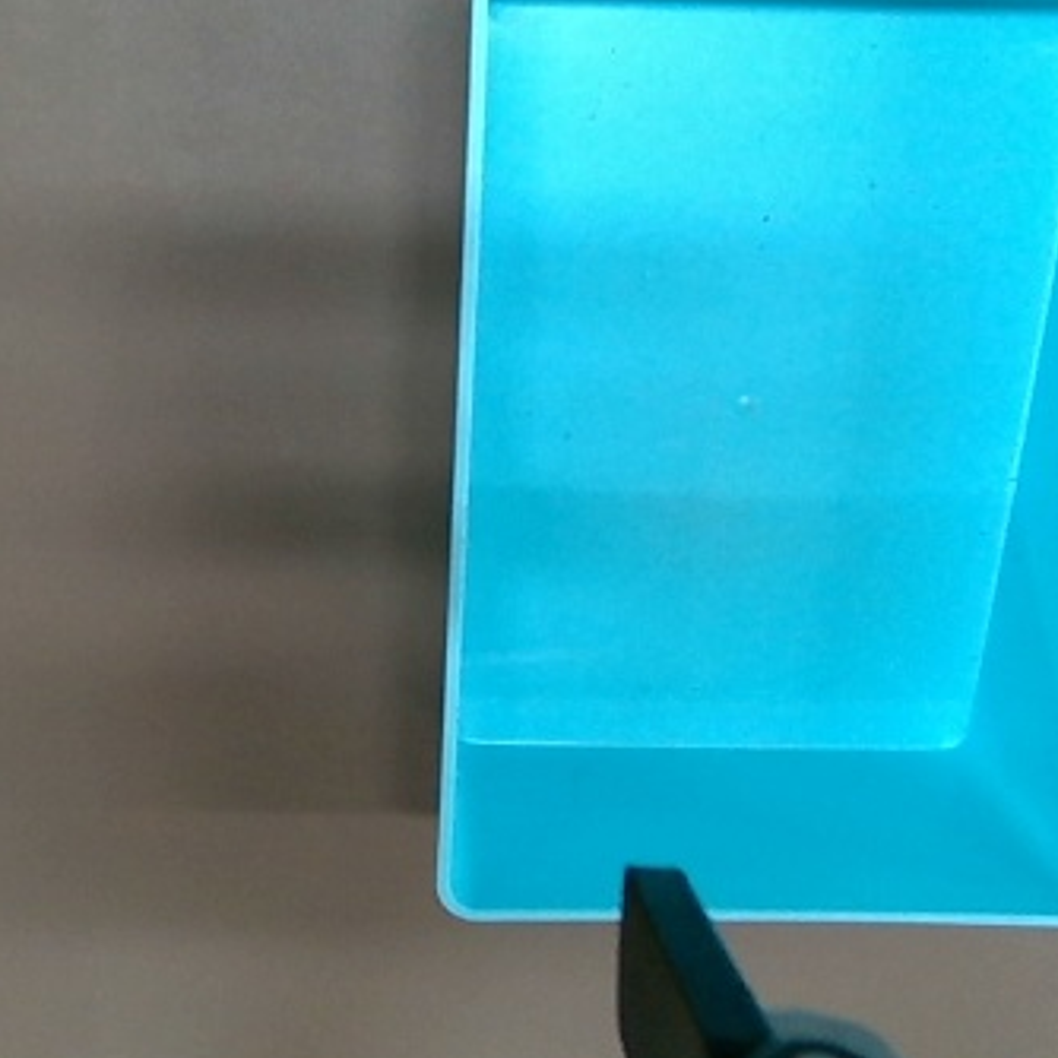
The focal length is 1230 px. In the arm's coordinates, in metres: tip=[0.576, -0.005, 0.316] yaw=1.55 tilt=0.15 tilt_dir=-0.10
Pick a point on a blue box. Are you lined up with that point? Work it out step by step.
Blue box: at (875, 242)
Going straight down, the gripper lands at: (325, 386)
Offset right in the picture ≈ 0.205 m
Offset up in the picture ≈ 0.052 m
Picture right, in the arm's axes = (cos(yaw), sin(yaw)) = (cos(1.55), sin(1.55)) = (0.021, 1.000)
Picture up, in the arm's axes = (-sin(yaw), cos(yaw)) = (-1.000, 0.021)
Move = offset right × picture right + offset up × picture up = 0.205 × (0.021, 1.000) + 0.052 × (-1.000, 0.021) = (-0.048, 0.206) m
Target = tip + move = (0.576, -0.005) + (-0.048, 0.206) = (0.528, 0.201) m
Distance to move = √((-0.048)² + 0.206²) = 0.212 m
Lined up (within 0.02 m)? 0.212 ≥ 0.02, so no
